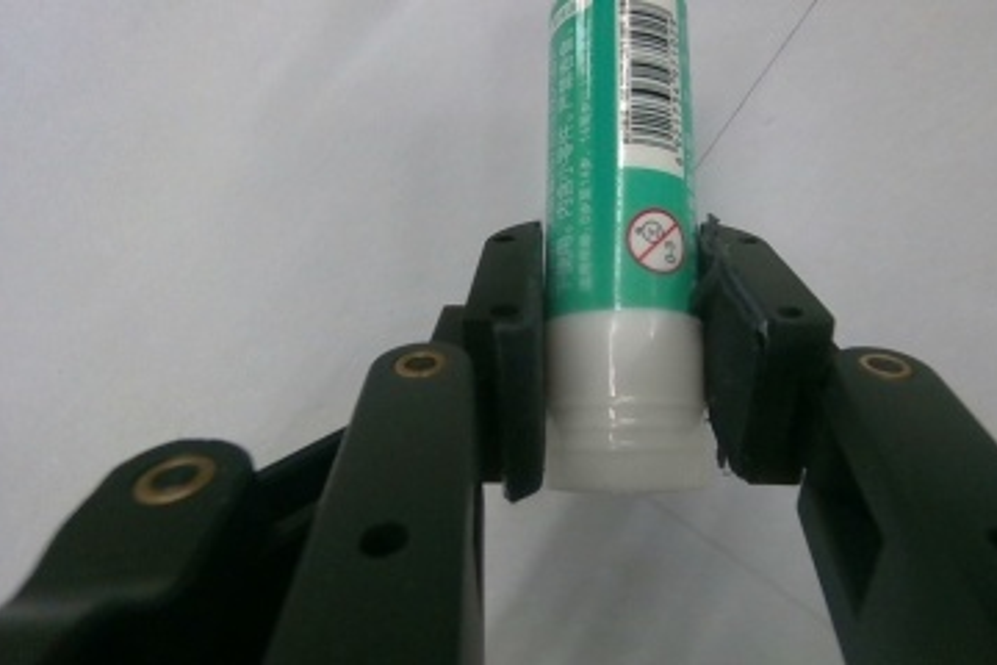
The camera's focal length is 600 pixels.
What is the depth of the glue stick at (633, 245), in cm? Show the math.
Real size ≈ 2.2 cm
Endpoints: (546, 245), (696, 245)
Size in the image = 696 - 546 = 150 px
Depth = focal length × real size / size in the image = 600 × 2.2 / 150 = 8.8 cm
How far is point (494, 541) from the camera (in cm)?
13.3
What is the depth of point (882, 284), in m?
0.142
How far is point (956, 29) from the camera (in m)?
0.157
